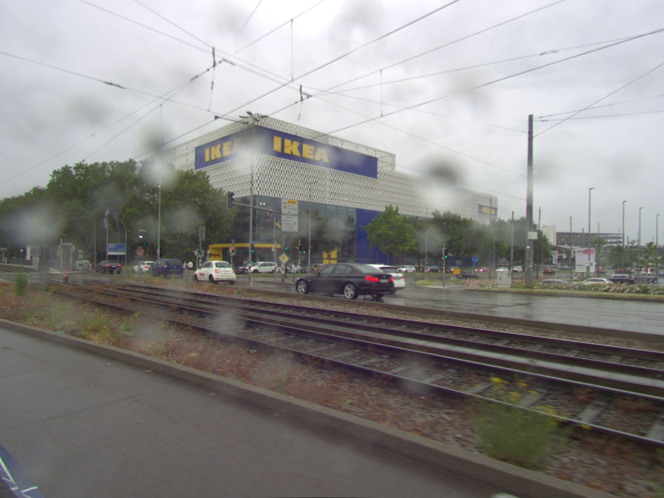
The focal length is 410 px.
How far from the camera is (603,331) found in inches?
357

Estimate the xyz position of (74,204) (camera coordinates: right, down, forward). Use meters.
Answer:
(-46.78, -7.86, 74.11)

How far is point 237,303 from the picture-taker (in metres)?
16.7

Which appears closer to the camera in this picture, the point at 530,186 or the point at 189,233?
the point at 530,186

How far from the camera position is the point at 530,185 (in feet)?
95.1

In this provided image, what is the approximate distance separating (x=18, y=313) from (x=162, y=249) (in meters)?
58.9

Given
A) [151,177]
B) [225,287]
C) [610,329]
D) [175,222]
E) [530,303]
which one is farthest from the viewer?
[151,177]

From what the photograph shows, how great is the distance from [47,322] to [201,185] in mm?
62190

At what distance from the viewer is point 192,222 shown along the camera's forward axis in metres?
67.4

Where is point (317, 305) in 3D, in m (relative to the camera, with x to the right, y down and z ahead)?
(-0.55, 2.03, 15.39)

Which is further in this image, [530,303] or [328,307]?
[530,303]

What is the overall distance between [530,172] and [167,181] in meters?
57.1

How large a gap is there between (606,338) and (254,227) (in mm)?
25237

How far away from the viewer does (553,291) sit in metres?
24.7

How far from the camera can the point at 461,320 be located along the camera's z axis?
11.5 m

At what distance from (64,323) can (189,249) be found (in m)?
59.3

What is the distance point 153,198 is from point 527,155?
219 feet

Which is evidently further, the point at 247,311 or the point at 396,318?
the point at 247,311

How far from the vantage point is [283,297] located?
58.1ft

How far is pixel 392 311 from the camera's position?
13.2 metres

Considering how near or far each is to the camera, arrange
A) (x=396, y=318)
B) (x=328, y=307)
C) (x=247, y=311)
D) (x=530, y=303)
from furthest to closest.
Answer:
(x=530, y=303) → (x=328, y=307) → (x=247, y=311) → (x=396, y=318)

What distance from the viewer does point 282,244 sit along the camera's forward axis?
3038 inches

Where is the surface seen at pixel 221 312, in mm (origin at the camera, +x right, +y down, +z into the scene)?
(-3498, 1952, 13055)
